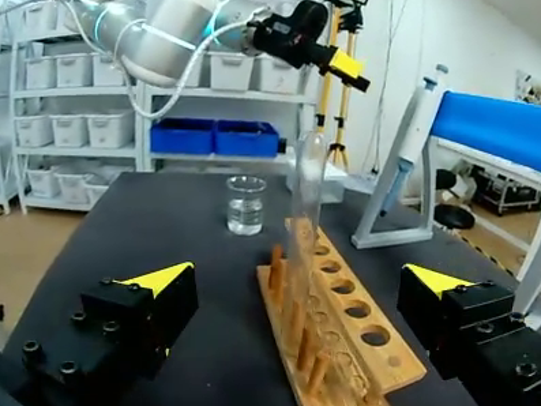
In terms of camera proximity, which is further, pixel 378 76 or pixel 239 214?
pixel 378 76

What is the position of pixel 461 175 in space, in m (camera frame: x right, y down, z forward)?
(2.196, -0.267, 2.791)

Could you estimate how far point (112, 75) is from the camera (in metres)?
1.569

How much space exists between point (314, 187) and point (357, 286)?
0.103 metres

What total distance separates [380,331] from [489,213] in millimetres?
3331

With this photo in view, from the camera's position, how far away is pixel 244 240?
463mm

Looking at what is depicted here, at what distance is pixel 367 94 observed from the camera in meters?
2.419

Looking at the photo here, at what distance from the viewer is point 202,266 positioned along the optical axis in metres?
0.388

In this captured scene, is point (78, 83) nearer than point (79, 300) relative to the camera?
No

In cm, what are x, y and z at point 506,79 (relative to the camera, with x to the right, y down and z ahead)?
(317.6, -157.9, 264.0)

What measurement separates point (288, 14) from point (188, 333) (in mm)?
1918

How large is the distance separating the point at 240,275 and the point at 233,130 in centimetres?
189.3

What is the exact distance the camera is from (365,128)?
2546 mm

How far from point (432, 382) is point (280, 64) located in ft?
5.823

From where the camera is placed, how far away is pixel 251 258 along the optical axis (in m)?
0.417

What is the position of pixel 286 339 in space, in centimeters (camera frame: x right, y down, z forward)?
(1.3, 13.3, 25.5)

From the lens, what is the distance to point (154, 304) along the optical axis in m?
0.082

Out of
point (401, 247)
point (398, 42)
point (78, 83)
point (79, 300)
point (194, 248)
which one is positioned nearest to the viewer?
point (79, 300)

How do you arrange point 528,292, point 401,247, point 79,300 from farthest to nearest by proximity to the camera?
point 401,247, point 79,300, point 528,292

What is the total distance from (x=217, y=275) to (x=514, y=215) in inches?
139.08

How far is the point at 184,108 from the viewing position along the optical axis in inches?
86.97

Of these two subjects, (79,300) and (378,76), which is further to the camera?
(378,76)

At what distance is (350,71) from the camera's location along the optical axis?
0.327 metres
